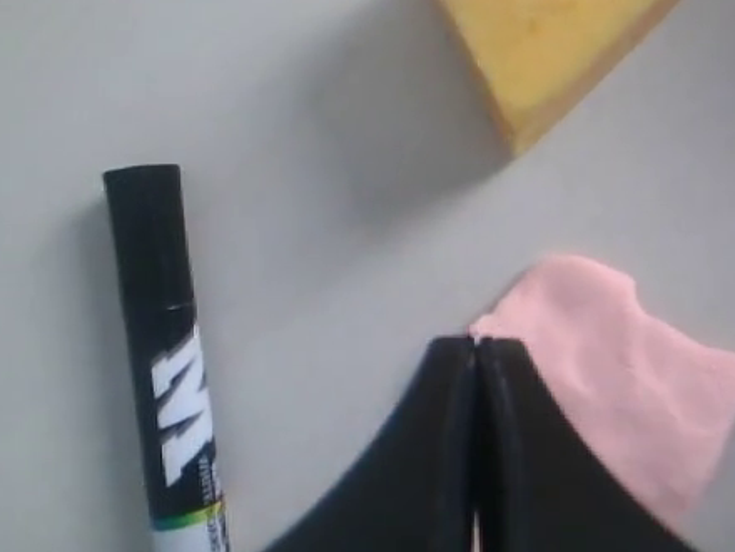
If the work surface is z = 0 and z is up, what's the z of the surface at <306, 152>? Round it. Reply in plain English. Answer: Its height is 0.00 m.
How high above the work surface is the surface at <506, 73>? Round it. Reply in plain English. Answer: It's 0.03 m up.
